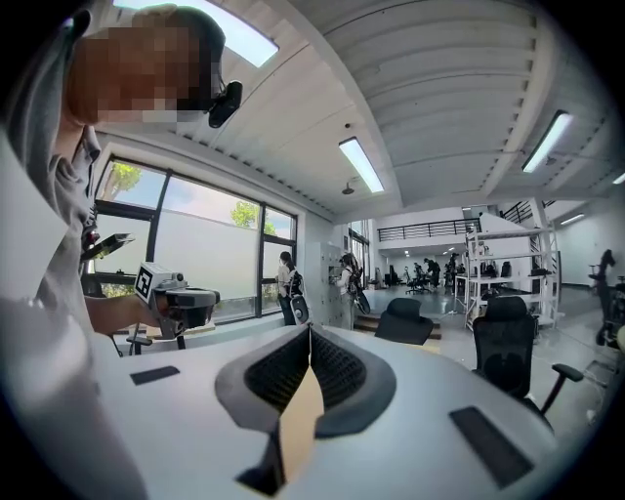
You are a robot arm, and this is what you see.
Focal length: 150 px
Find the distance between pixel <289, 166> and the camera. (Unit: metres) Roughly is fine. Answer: approx. 2.1 m
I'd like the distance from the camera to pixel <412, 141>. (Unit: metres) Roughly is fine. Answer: approx. 1.4 m
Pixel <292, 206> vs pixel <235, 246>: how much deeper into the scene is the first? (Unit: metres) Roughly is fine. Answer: approx. 0.6 m
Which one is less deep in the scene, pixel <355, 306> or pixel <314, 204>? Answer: pixel <355, 306>
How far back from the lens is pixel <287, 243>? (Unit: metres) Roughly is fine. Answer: approx. 3.2 m
